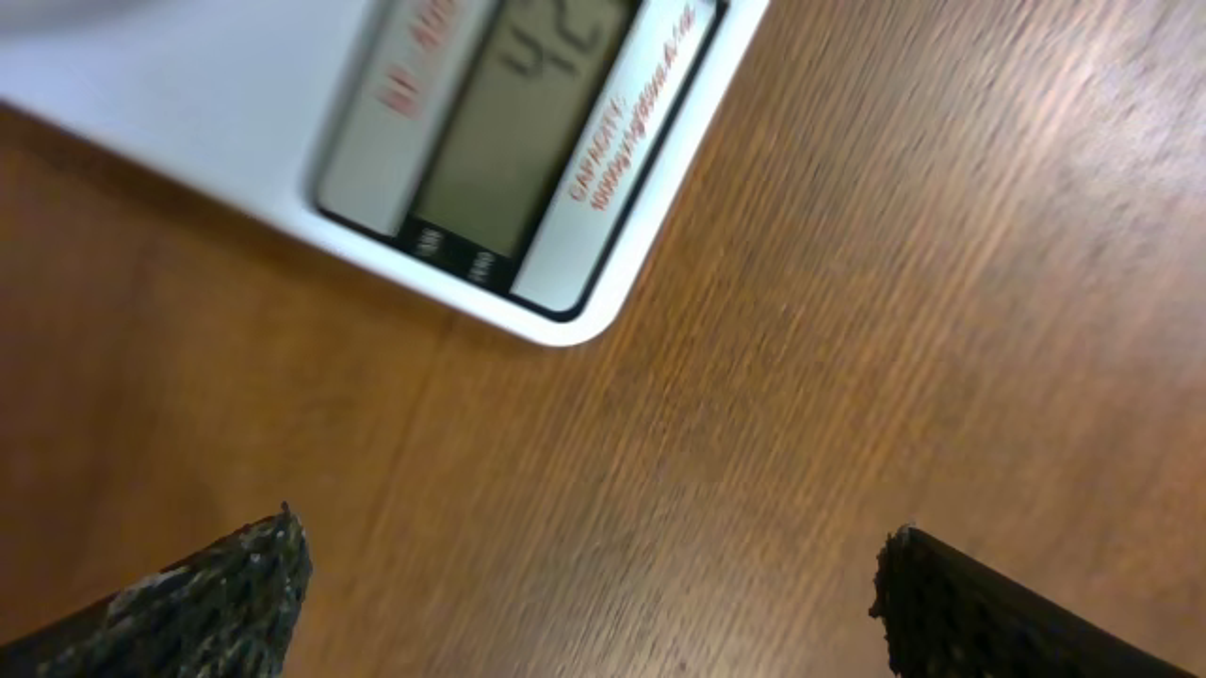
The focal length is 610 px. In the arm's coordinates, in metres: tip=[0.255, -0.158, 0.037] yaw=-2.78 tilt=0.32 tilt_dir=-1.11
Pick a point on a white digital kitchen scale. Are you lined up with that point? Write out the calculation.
White digital kitchen scale: pixel (458, 138)
Spot straight below the gripper: (606, 458)
Error right in the picture ≈ -0.028 m
Error up in the picture ≈ 0.068 m
Picture right, in the arm's axes = (cos(yaw), sin(yaw)) = (cos(-2.78), sin(-2.78)) = (-0.935, -0.354)
Picture up, in the arm's axes = (-sin(yaw), cos(yaw)) = (0.354, -0.935)
Move = error right * picture right + error up * picture up = -0.028 * (-0.935, -0.354) + 0.068 * (0.354, -0.935) = (0.050, -0.054) m
Goal = tip + move = (0.255, -0.158) + (0.050, -0.054) = (0.305, -0.212) m
Length of the move = sqrt(0.050^2 + (-0.054)^2) = 0.074 m
Lined up (within 0.02 m)? 0.074 >= 0.02, so no
